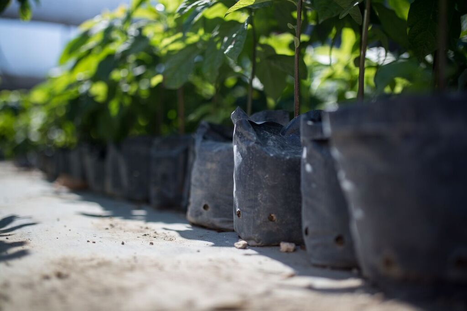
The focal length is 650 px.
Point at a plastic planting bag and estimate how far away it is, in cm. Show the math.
Location: (323, 199)
Opposite edges: (310, 111), (334, 266)
Span in the image = sqrt((334 - 310)^2 + (266 - 111)^2) = 157 px
True span: about 22.0 cm
Depth = focal length * true span / span in the image = 650 * 22.0 / 157 = 91.1 cm
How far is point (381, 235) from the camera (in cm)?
81.7
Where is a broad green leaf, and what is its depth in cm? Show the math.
Location: (402, 72)
Opposite edges: (374, 75), (429, 74)
Span in the image = sqrt((429 - 374)^2 + (75 - 74)^2) = 55 px
True span: about 10.4 cm
Depth = focal length * true span / span in the image = 650 * 10.4 / 55 = 122.9 cm
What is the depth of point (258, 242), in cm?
104.4
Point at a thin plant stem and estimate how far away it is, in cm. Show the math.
Location: (253, 64)
Opposite edges: (250, 114), (252, 10)
Span in the image = sqrt((252 - 250)^2 + (114 - 10)^2) = 104 px
True span: about 20.7 cm
Depth = focal length * true span / span in the image = 650 * 20.7 / 104 = 129.4 cm
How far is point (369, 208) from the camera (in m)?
0.822
